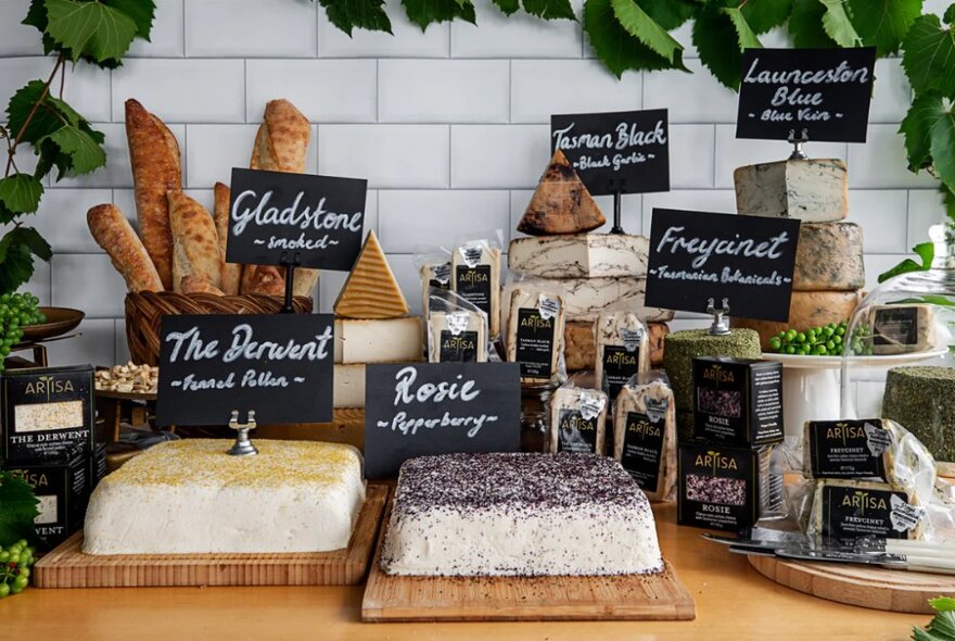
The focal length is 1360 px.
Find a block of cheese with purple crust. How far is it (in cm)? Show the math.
Pixel: (520, 517)
Edge pixels: (392, 515), (652, 519)
Span in pixels = sqrt((652 - 392)^2 + (519 - 515)^2) = 260 px
Real span ≈ 21.7 cm
Distance from the camera = focal length * real span / span in pixels = 1360 * 21.7 / 260 = 113.5 cm
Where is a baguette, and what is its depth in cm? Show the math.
Pixel: (154, 183)
Edge pixels: (141, 104), (167, 289)
Span in pixels = sqrt((167 - 141)^2 + (289 - 104)^2) = 187 px
Real span ≈ 23.1 cm
Distance from the camera = focal length * real span / span in pixels = 1360 * 23.1 / 187 = 168.0 cm
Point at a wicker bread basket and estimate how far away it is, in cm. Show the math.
Pixel: (189, 304)
Edge pixels: (126, 326), (308, 298)
Span in pixels = sqrt((308 - 126)^2 + (326 - 298)^2) = 184 px
Real span ≈ 20.7 cm
Distance from the camera = focal length * real span / span in pixels = 1360 * 20.7 / 184 = 153.0 cm
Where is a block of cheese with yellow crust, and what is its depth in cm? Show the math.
Pixel: (228, 500)
Edge pixels: (87, 511), (363, 489)
Span in pixels = sqrt((363 - 87)^2 + (511 - 489)^2) = 277 px
Real span ≈ 23.9 cm
Distance from the camera = focal length * real span / span in pixels = 1360 * 23.9 / 277 = 117.3 cm
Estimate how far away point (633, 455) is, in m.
1.309
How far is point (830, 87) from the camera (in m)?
1.571
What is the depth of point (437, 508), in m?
1.129
